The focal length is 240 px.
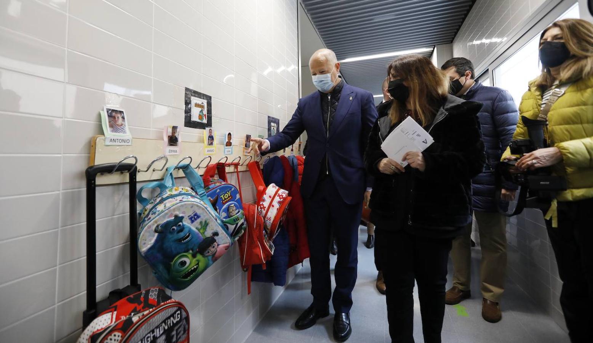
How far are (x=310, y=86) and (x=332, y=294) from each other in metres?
4.37

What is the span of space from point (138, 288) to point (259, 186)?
780 millimetres

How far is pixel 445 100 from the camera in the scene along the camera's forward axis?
3.41 feet

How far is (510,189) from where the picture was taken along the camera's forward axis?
1.51m

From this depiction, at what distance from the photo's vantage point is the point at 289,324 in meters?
1.62

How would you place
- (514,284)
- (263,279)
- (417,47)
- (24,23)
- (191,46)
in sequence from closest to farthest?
(24,23), (191,46), (263,279), (514,284), (417,47)

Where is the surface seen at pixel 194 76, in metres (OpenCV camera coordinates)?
(-0.47, -0.44, 1.11)

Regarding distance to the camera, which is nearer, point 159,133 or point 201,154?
point 159,133

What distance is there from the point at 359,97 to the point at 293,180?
0.70 meters

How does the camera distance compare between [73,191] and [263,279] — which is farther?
[263,279]

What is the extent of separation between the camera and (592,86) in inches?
38.8

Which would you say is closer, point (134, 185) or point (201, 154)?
point (134, 185)

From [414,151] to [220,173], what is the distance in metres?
0.90

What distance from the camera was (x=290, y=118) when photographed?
2.32 metres

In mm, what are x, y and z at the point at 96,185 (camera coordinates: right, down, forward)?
(-585, 39, 705)

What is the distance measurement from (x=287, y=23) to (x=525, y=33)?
1.99 metres

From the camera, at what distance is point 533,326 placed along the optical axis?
60.3 inches

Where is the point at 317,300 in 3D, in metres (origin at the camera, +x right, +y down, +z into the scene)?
(0.14, 0.87, 1.63)

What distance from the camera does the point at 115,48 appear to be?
783mm

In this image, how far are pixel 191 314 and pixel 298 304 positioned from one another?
985 millimetres

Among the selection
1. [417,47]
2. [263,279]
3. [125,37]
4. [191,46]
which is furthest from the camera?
[417,47]

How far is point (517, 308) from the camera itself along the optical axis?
67.8 inches

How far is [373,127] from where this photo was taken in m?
1.23
